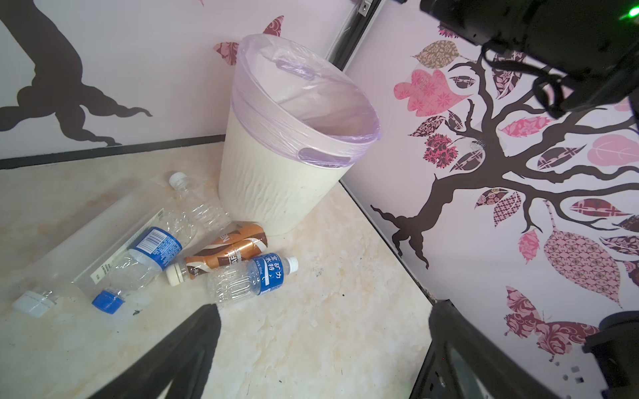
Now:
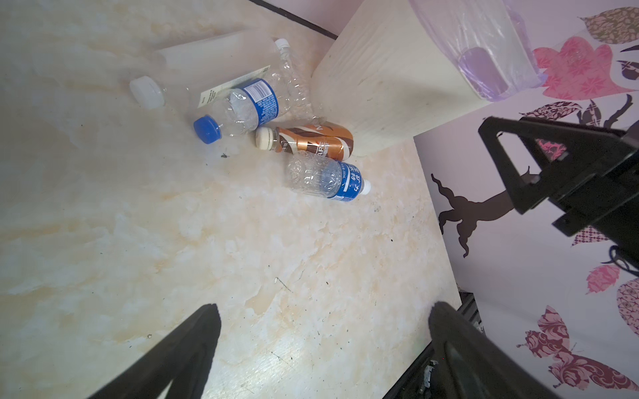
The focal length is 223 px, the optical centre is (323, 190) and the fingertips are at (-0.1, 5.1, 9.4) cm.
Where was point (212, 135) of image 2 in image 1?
[114, 304]
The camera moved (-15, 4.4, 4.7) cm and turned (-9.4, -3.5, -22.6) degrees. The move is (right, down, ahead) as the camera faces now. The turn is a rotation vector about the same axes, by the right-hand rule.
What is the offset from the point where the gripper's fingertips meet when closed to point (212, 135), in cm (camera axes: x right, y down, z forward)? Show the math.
Same point in image 1: (114, 304)
Lens distortion: small
Corrected for the turn = (114, 304) rotated by (9.4, 3.5, 22.6) degrees = (127, 181)
Shift in x = 127 - 212 = -85 px
Pixels from centre = 127 - 323 = -196 px
Depth = (focal length * move right - pixels from centre * move ahead) / shift = (223 * (-15) - (-196) * 4.7) / (-85) = (-3345 - (-921.2)) / (-85) = -2423.8 / (-85) = 28.5 cm
Right of the camera: about -14.1 cm
Down from the camera: about -6.6 cm
Offset = (right, down, depth) - fingertips = (-14.1, -6.6, 28.5) - (-0.1, 5.1, 9.4) = (-14.0, -11.7, 19.1) cm
If I closed now, would that point be between the fingertips? no
